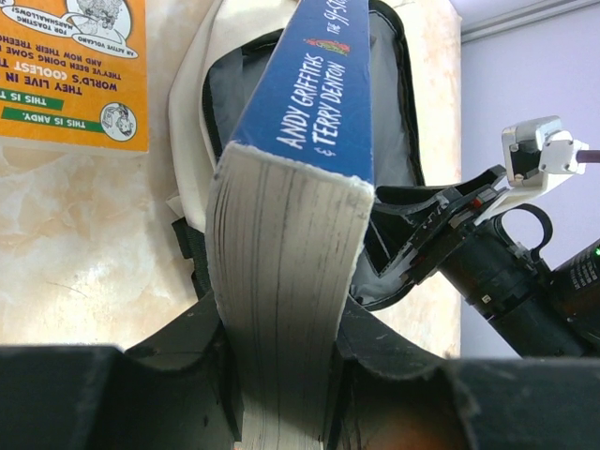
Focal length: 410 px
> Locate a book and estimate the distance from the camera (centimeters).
(319,112), 8.1 cm
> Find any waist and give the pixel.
Not visible.
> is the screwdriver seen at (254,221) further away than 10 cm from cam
No screwdriver in view.
